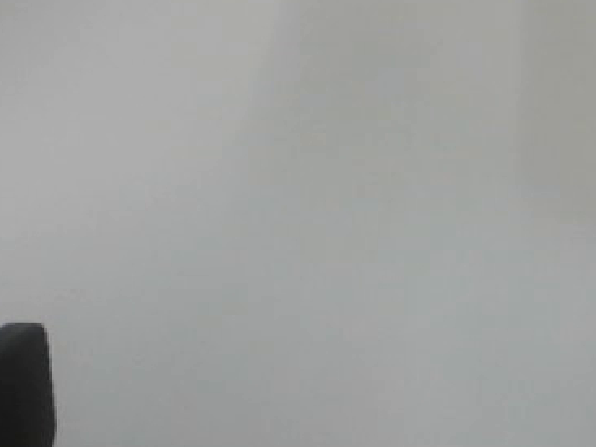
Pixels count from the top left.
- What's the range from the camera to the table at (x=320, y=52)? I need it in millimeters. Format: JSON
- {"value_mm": 514}
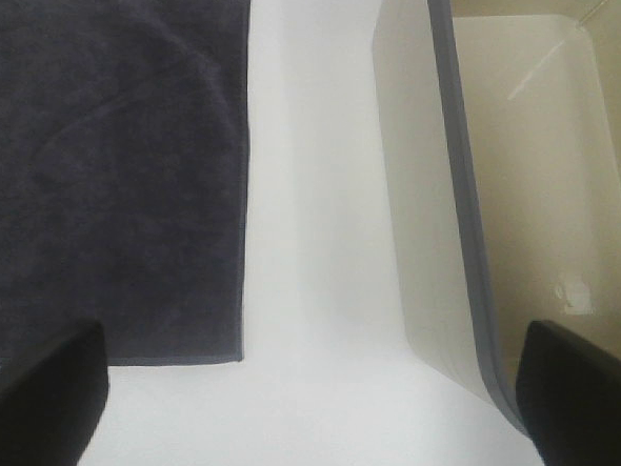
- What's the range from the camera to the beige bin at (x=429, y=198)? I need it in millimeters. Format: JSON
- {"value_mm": 336}
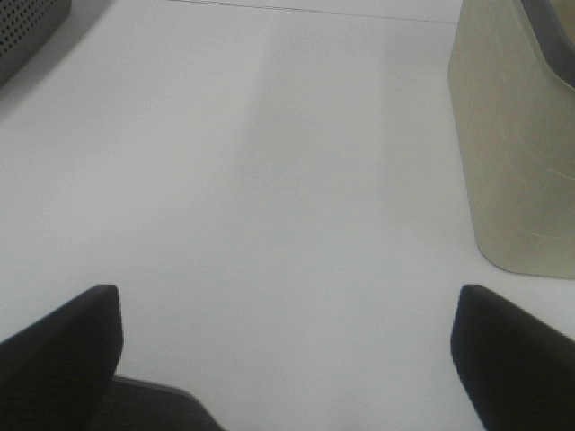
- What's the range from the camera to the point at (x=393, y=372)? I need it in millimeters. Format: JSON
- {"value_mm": 346}
